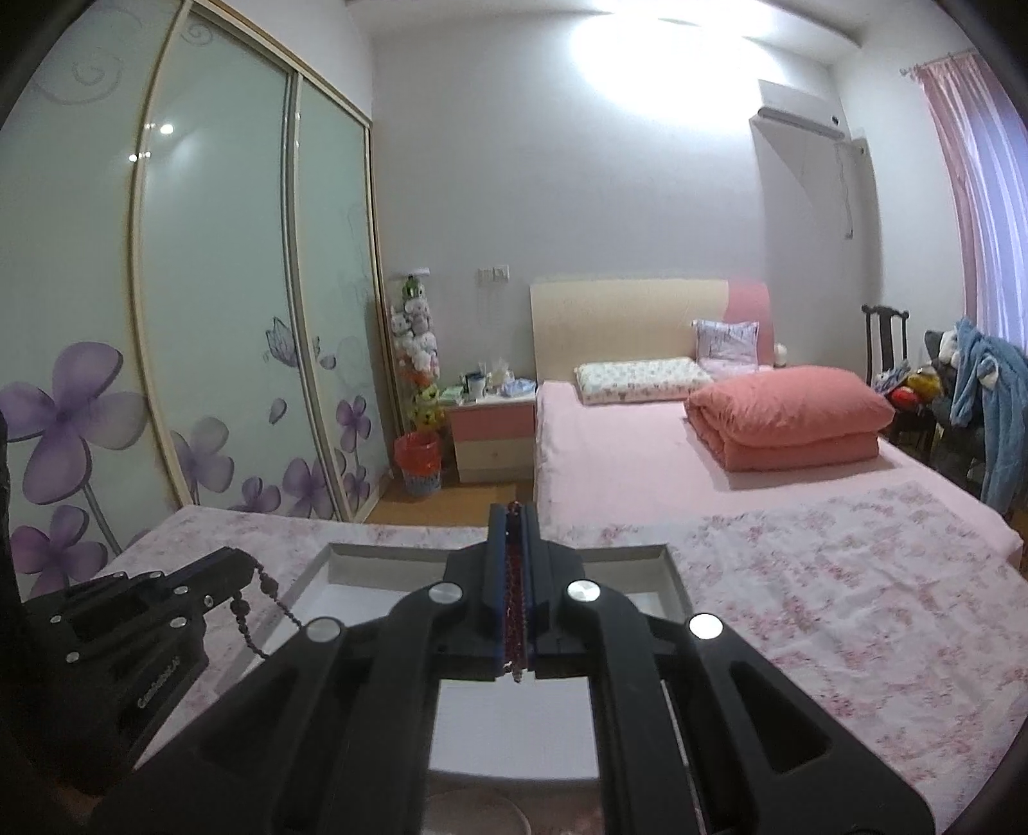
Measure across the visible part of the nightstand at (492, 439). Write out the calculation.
True size ≈ 47.2 cm
Edges: (490, 395), (495, 481)
Apparent size = sqrt((495 - 490)^2 + (481 - 395)^2) = 86 px
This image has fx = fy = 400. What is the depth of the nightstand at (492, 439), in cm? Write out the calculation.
Depth = focal length * true size / apparent size = 400 * 47.2 / 86 = 219.5 cm
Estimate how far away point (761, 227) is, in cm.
192.3
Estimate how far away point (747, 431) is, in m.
1.018
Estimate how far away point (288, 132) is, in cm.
115.1
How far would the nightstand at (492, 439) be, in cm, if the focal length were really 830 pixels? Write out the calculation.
Depth = focal length * true size / apparent size = 830 * 47.2 / 86 = 455.5 cm
